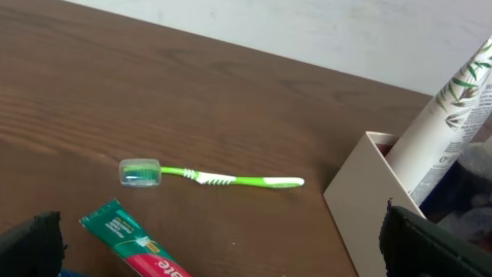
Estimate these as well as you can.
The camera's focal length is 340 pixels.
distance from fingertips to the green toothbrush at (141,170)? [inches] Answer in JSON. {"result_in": 8.8}
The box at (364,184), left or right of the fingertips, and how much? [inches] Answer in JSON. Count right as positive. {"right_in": 5.2}
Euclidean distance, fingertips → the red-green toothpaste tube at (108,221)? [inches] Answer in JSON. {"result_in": 7.5}
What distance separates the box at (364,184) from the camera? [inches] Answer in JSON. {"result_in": 11.7}
